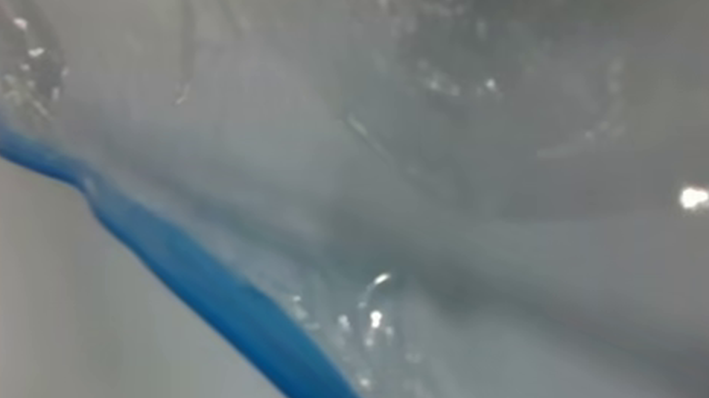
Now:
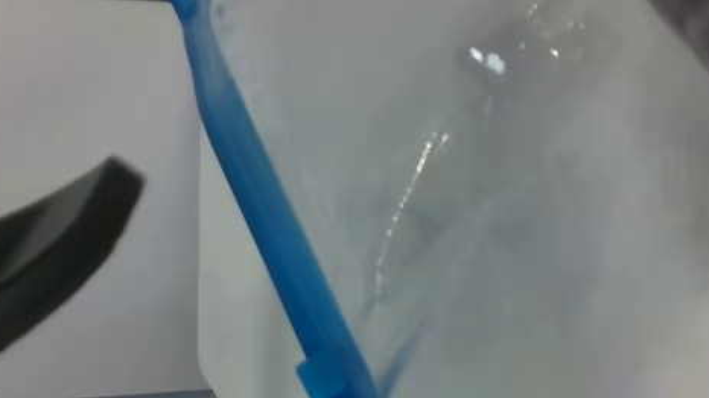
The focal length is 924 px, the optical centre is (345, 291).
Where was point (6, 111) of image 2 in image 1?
out of view
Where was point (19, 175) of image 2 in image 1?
out of view
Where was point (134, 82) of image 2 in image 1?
out of view
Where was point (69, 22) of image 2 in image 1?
out of view
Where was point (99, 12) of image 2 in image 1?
out of view
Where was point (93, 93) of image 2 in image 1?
out of view
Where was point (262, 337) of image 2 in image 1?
out of view
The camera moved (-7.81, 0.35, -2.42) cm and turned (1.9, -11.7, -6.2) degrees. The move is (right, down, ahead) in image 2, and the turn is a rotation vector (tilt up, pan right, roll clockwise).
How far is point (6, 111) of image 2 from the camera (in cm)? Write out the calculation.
Same point in image 1: out of view, so can't triangulate
Depth ~ 77.8 cm
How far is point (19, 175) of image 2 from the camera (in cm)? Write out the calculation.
Same point in image 1: out of view, so can't triangulate
Depth ~ 80.2 cm
